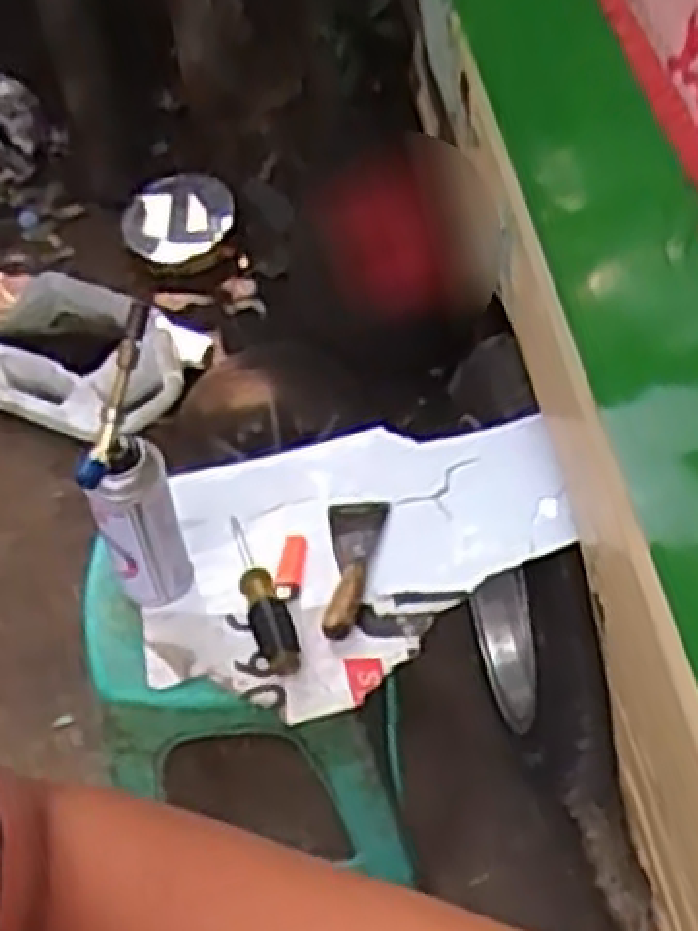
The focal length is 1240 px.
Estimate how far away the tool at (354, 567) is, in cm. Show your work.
Opposite edges: (354, 503), (345, 639)
Real span parallel to the image plane ≈ 12.3 cm
Span in pixels = sqrt((354 - 345)^2 + (639 - 503)^2) = 136 px
Distance = focal length * real span / span in pixels = 1240 * 12.3 / 136 = 112.1 cm
